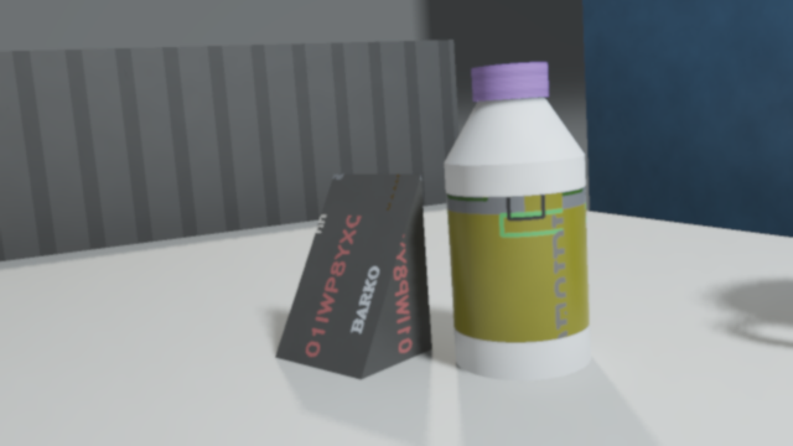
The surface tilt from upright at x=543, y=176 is 0°.
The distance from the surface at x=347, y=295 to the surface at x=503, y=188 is 88 millimeters.
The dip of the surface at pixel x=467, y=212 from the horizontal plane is 90°.
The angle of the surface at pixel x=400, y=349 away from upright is 0°.
